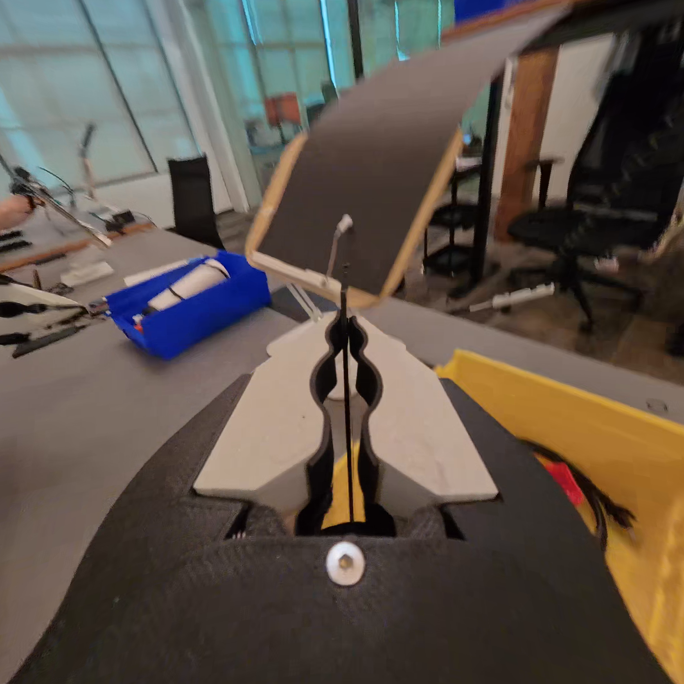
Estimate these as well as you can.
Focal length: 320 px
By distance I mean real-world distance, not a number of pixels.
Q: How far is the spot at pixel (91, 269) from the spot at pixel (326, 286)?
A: Around 138.8 cm
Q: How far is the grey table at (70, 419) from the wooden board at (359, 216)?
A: Around 56.3 cm
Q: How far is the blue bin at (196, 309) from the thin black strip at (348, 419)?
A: Around 53.5 cm
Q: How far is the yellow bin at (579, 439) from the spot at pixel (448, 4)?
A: Around 607.1 cm
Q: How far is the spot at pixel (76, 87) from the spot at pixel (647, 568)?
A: Around 591.1 cm
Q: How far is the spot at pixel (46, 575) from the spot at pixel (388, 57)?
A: Around 654.9 cm
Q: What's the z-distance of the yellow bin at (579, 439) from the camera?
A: Around 29.2 cm
